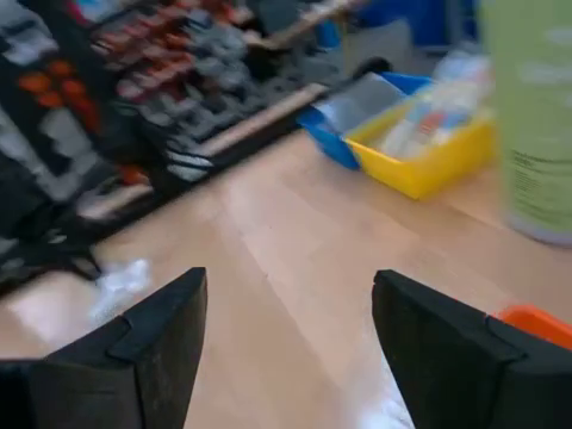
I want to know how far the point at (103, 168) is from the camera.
37.8 cm
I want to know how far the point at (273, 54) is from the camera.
360.5 cm
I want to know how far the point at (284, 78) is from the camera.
371.4 cm
